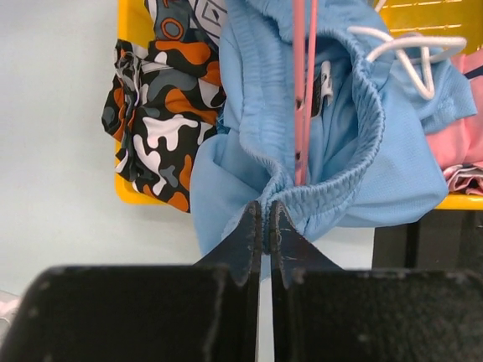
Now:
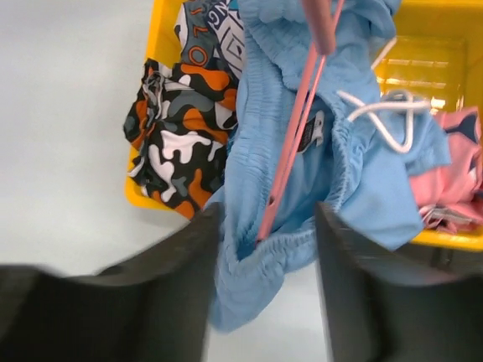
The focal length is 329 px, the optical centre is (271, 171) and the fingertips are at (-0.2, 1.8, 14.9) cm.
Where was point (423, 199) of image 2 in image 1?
[446, 159]
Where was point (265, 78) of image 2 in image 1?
[258, 37]
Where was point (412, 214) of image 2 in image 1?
[435, 178]
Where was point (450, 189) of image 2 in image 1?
[479, 144]
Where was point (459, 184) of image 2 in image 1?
out of view
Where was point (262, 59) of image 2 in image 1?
[249, 16]
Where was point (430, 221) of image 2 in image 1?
[457, 184]
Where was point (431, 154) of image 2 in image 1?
[451, 105]
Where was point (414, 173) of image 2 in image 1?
[433, 131]
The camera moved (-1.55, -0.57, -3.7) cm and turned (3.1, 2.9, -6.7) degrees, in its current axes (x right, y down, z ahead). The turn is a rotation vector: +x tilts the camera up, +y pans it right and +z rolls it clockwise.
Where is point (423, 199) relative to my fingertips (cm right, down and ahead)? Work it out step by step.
In image 1: (446, 159)
Lens distortion: small
Corrected for the turn = (446, 159) rotated by (-3.1, -2.9, 6.7) degrees = (425, 196)
Parallax in y = 196 − 199 = -3 px, too small to triangulate
Estimated depth ≈ 30.3 cm
Right of the camera = (x − centre x) × depth ÷ focal length = (423 − 271) × 30.3 ÷ 329 = 14.0 cm
Down from the camera = (y − centre y) × depth ÷ focal length = (199 − 171) × 30.3 ÷ 329 = 2.6 cm
From the fingertips = (right, down, depth) − fingertips = (14.0, 2.6, 30.3) − (-0.2, 1.8, 14.9) = (14.2, 0.8, 15.4) cm
If I closed now, would that point be between the fingertips? no
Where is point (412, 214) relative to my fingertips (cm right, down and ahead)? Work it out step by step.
In image 1: (435, 178)
Lens distortion: small
Corrected for the turn = (435, 178) rotated by (-3.1, -2.9, 6.7) degrees = (412, 213)
Parallax in y = 213 − 214 = -1 px, too small to triangulate
Estimated depth ≈ 27.4 cm
Right of the camera = (x − centre x) × depth ÷ focal length = (412 − 271) × 27.4 ÷ 329 = 11.7 cm
Down from the camera = (y − centre y) × depth ÷ focal length = (214 − 171) × 27.4 ÷ 329 = 3.6 cm
From the fingertips = (right, down, depth) − fingertips = (11.7, 3.6, 27.4) − (-0.2, 1.8, 14.9) = (11.9, 1.8, 12.5) cm
If I closed now, would that point be between the fingertips? no
